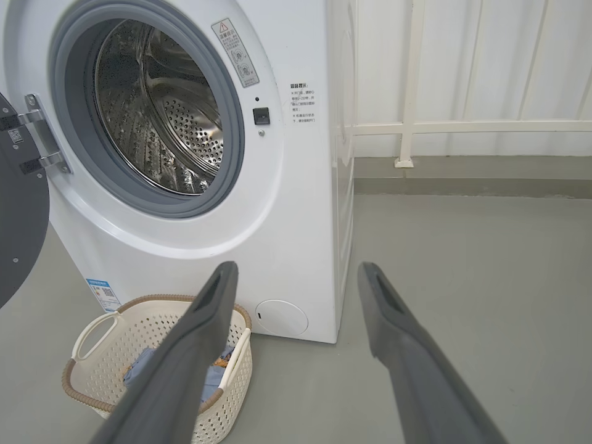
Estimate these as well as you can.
Operator: Is distance camera to the spot at column 113, row 377 smaller than 900 millimetres?
Robot: yes
Operator: Measure the straight-line distance from the spot at column 531, row 212 to the spot at column 113, row 377. Report lengths in mm.
Robot: 1229
Operator: What's the spatial distance between the spot at column 464, row 39 and the spot at column 474, row 111? Report lengths in mm.
Robot: 248
Operator: Between the spot at column 149, row 173 and the spot at column 474, row 111, which is at greater depth?
Robot: spot at column 474, row 111
Operator: How do the spot at column 531, row 212 and the spot at column 541, row 284 compare, which is closer to the camera?
Robot: spot at column 541, row 284
Operator: What's the camera's distance to the spot at column 464, row 39? Report lengths in mm.
Robot: 1022
Operator: Find the depth of the spot at column 543, row 94. Report lengths in mm.
Robot: 1040
